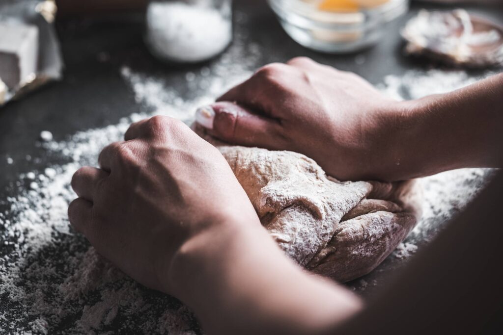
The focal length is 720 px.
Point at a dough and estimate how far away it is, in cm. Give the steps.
Position in the image: (323, 211)
Edge pixels: (195, 128), (399, 243)
Size in pixels = sqrt((399 - 195)^2 + (243 - 128)^2) = 234 px
Actual size: about 15.5 cm
Depth = focal length * actual size / size in pixels = 720 * 15.5 / 234 = 47.7 cm
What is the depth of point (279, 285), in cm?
39.1
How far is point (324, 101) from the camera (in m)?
0.52
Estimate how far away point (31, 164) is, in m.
0.59
